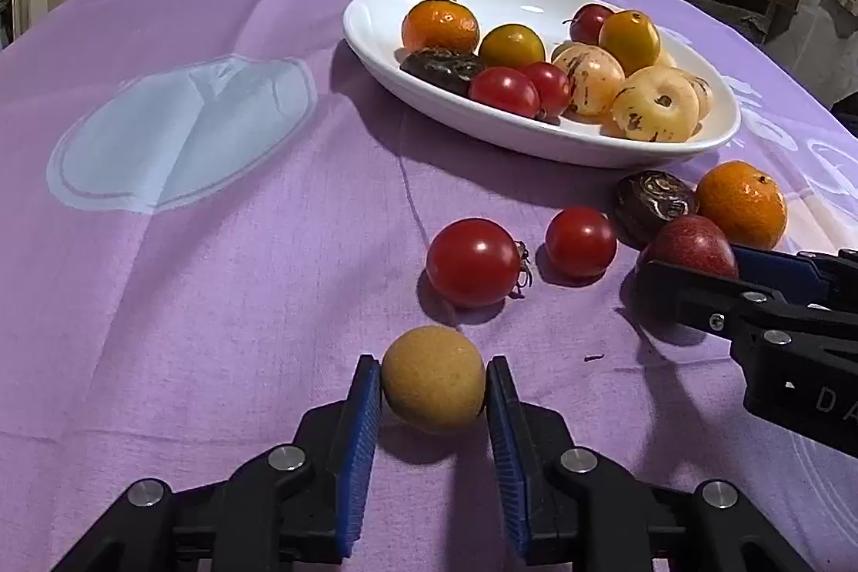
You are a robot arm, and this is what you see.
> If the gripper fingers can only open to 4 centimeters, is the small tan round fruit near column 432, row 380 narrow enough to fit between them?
Yep
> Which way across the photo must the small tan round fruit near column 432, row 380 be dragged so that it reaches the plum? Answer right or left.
right
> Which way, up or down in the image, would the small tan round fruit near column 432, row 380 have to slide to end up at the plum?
up
